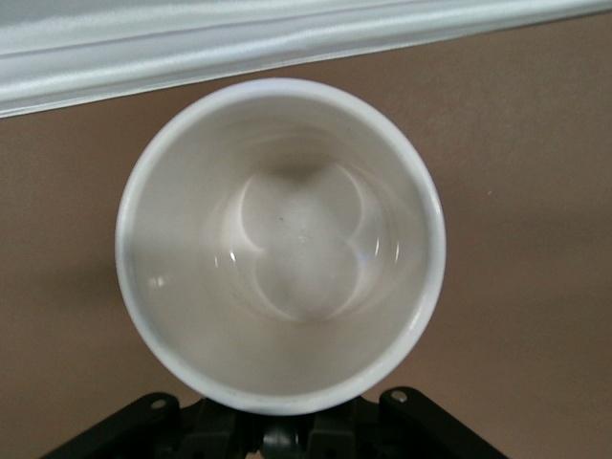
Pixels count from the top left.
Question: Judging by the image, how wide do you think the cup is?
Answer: Approx. 91 mm.

